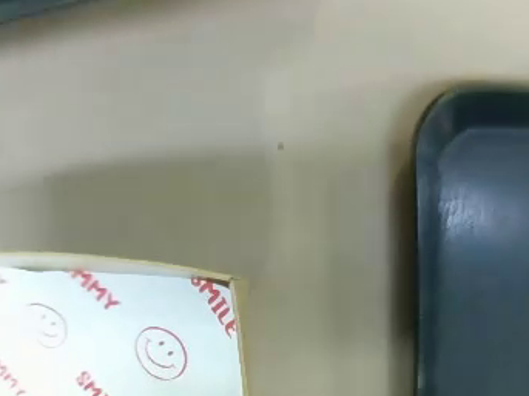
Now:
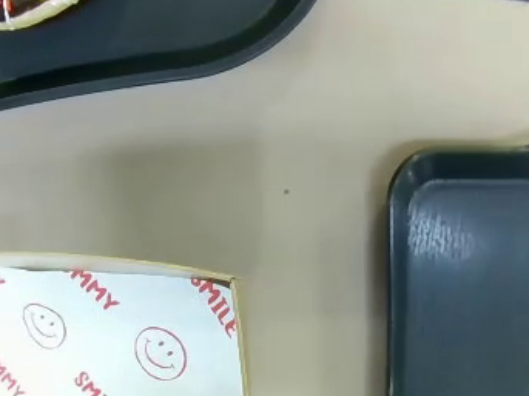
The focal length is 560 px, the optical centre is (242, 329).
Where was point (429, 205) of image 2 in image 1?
[466, 161]
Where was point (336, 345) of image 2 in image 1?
[350, 340]
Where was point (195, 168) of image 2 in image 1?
[164, 121]
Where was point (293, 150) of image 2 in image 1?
[288, 93]
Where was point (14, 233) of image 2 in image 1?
out of view
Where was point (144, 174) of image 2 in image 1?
[101, 131]
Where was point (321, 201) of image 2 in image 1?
[326, 156]
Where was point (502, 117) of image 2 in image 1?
out of view
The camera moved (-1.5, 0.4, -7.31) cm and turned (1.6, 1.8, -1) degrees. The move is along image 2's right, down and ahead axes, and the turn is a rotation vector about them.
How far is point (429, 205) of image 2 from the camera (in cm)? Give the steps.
Match in image 1: (466, 161)
Lens distortion: too large to triangulate
Estimated depth ≈ 32.6 cm
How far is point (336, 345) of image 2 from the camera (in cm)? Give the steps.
Match in image 1: (350, 340)
Lens distortion: small
Corrected for the turn = (350, 340) rotated by (-1.6, -1.8, 1) degrees = (332, 357)
Parallax in y = 357 - 345 = 12 px
Pixels from centre = 357 - 329 = 28 px
Depth = (focal length × move down - pixels from centre × move ahead) / parallax = (560 × 0.4 - 28 × (-7.31)) / 12 = (224 - (-204.68)) / 12 = 428.68 / 12 = 35.7 cm
